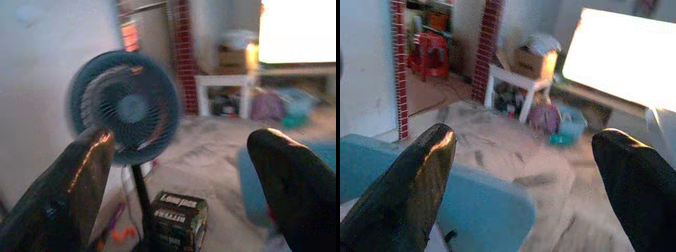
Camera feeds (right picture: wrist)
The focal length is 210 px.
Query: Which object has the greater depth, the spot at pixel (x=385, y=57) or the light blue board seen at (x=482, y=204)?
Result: the spot at pixel (x=385, y=57)
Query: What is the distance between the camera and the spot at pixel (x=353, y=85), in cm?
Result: approx. 97.7 centimetres
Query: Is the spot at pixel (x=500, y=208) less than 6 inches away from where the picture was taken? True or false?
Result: false
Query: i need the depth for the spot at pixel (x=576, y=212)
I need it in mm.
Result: approx. 1107 millimetres
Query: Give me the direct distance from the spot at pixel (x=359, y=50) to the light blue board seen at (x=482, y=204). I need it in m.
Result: approx. 1.002 metres
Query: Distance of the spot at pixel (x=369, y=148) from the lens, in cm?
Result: approx. 35.4 centimetres
